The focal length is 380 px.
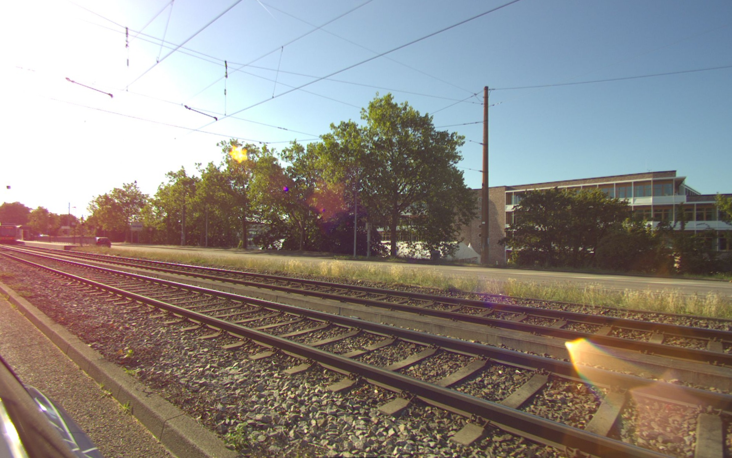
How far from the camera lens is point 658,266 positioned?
20.8 meters

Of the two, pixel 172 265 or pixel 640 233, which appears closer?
pixel 172 265

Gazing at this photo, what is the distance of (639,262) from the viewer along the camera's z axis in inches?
812

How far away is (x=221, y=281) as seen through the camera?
39.4ft

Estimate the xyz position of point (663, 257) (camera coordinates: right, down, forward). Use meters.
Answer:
(16.65, 1.60, 20.92)

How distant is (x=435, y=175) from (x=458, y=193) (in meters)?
5.95

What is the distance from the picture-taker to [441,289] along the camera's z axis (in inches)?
389

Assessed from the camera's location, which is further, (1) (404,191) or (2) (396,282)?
(1) (404,191)

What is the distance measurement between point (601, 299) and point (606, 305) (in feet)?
1.48

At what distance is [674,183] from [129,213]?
100 m

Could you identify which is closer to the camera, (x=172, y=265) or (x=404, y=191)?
(x=172, y=265)

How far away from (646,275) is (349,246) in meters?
24.5

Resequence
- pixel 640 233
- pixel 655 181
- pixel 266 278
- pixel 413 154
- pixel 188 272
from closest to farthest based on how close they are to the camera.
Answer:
pixel 266 278 → pixel 188 272 → pixel 640 233 → pixel 413 154 → pixel 655 181

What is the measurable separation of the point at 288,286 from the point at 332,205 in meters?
24.6

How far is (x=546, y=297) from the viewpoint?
8.69 metres

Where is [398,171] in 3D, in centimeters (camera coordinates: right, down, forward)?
(311, -449, 3118)

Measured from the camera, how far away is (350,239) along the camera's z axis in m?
39.8

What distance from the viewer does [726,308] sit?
23.0 feet

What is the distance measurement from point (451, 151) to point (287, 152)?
1666 cm

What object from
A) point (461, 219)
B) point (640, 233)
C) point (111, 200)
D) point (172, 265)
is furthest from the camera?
point (111, 200)

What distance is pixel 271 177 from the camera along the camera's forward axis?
3784 centimetres

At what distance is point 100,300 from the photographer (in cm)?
869

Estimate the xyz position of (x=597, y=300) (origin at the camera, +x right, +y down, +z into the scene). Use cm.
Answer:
(498, 148, 799)
